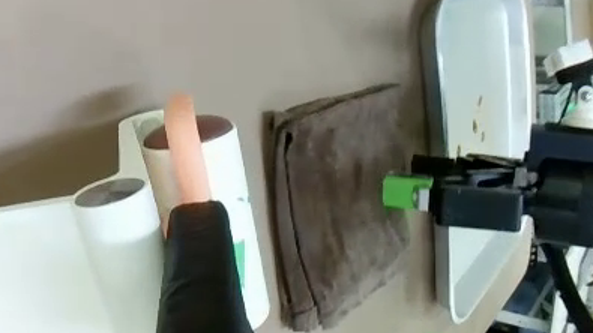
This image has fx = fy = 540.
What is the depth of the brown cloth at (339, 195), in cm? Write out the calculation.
Physical size ≈ 16.7 cm
Edges: (339, 98), (339, 321)
Size in the image = 321 − 98 = 223 px
Depth = focal length × physical size ÷ size in the image = 540 × 16.7 ÷ 223 = 40.4 cm
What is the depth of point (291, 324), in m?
0.382
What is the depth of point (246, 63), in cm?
31.0
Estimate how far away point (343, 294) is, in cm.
40.7
